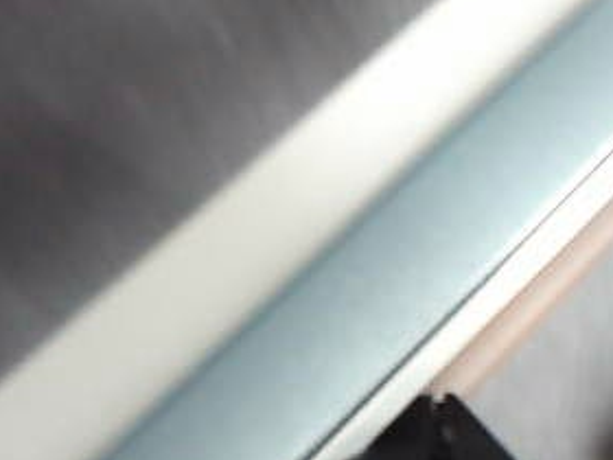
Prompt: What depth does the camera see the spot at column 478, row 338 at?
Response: 13.0 centimetres

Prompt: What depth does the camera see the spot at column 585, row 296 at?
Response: 24.8 centimetres

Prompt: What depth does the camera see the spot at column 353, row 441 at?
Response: 12.3 centimetres

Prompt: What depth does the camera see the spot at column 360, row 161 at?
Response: 14.4 centimetres

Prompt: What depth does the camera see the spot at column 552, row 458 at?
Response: 23.9 centimetres

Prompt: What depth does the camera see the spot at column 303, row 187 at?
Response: 14.4 centimetres

